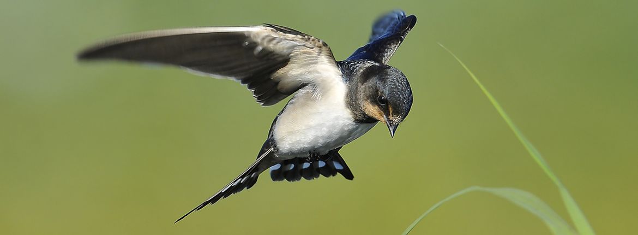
* **the point at column 267, row 92 to the barn swallow near column 281, row 76 dist:** 0.5 inches
* **camera depth of the barn swallow:** 16.6 inches
* **the point at column 240, row 50 z distance from camera:** 15.5 inches
* **the point at column 368, row 86 z-depth:** 15.8 inches
* **the point at column 267, row 92 observed depth:** 16.9 inches
* **depth reading for the point at column 362, row 97:** 15.7 inches
* **range the point at column 368, row 86 to the point at column 362, row 97:** 0.2 inches
